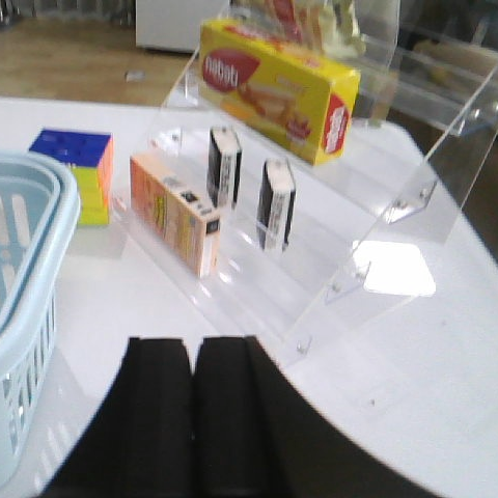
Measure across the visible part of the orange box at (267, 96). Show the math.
Actual size ~ 8.8 cm
Edges: (255, 127), (291, 43)
Apparent size = sqrt((291 - 255)**2 + (127 - 43)**2) = 91 px
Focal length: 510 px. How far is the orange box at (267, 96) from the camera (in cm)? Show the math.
Distance = focal length * actual size / apparent size = 510 * 8.8 / 91 = 49.3 cm
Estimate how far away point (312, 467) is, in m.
0.069
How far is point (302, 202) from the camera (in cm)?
70.2
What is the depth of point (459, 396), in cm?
46.7
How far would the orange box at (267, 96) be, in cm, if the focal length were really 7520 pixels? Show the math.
Distance = focal length * actual size / apparent size = 7520 * 8.8 / 91 = 727.2 cm
